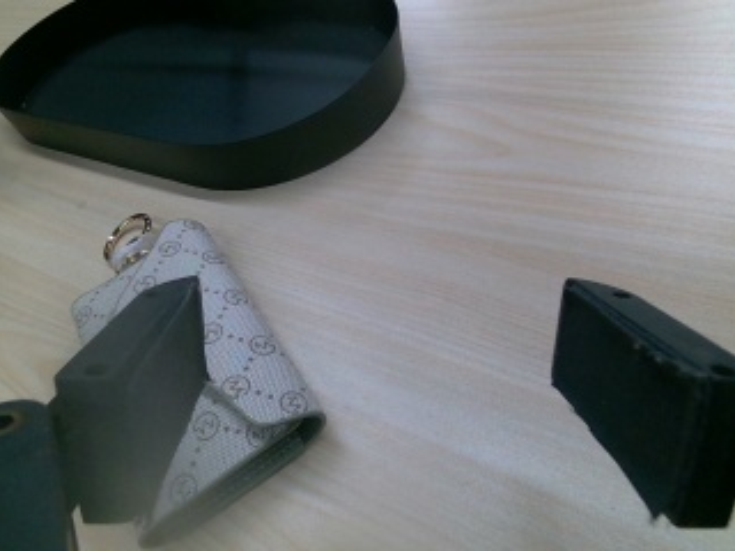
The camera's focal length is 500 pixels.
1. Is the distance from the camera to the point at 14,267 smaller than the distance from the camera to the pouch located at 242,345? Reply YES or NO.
NO
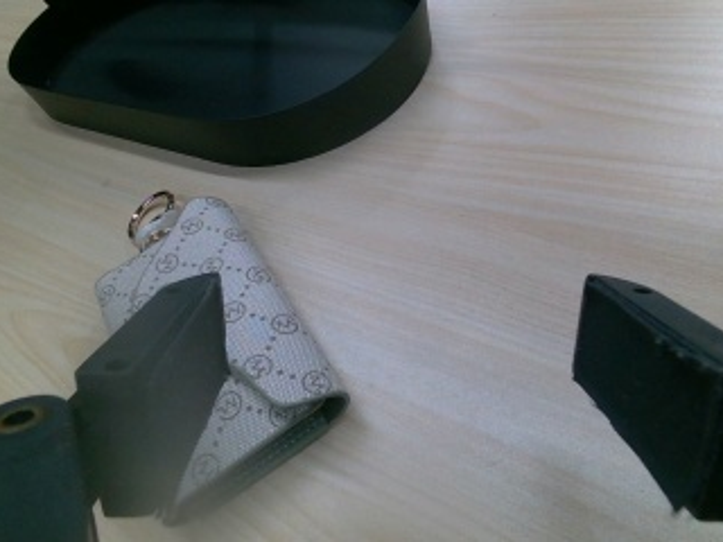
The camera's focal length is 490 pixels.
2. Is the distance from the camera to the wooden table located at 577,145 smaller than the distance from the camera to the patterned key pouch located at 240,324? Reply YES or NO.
NO
